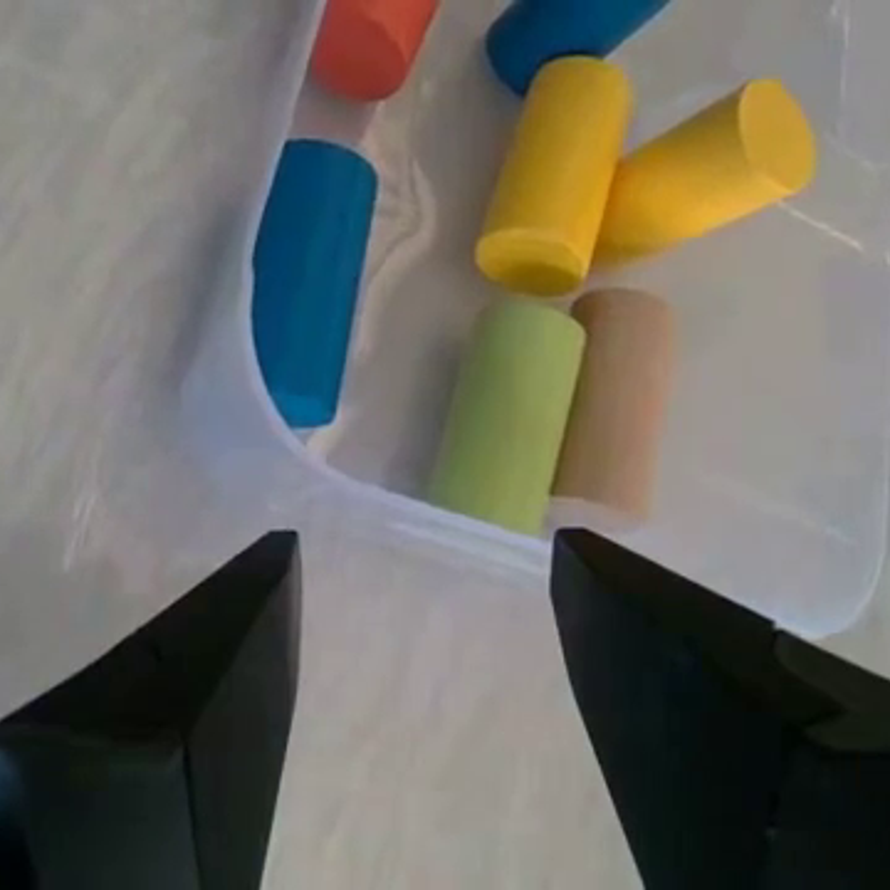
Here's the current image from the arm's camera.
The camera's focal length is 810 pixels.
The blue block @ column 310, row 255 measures 2.3 centimetres across.
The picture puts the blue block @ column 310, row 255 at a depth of 17.6 centimetres.
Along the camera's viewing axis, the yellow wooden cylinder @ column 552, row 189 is 20.7 centimetres out.
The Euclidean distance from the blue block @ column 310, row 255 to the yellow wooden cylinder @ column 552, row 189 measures 7.3 centimetres.
